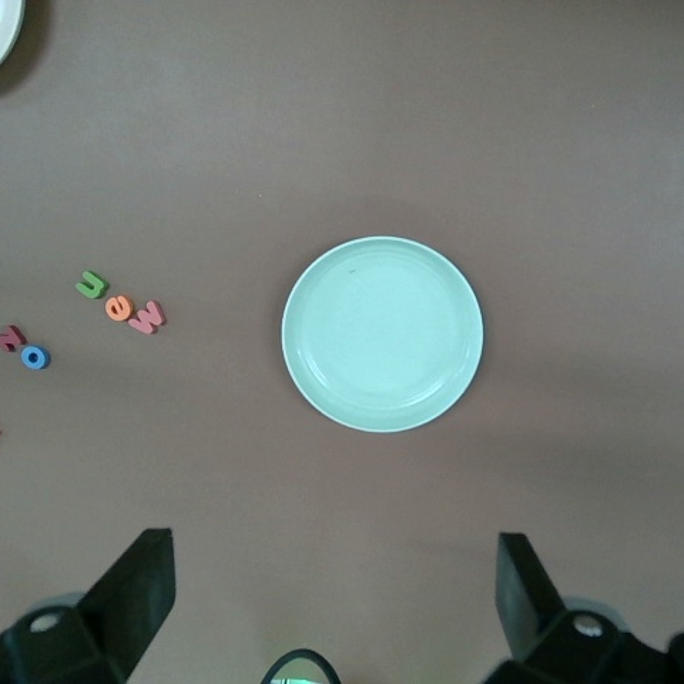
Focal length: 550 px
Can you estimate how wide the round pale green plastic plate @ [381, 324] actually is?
197 mm
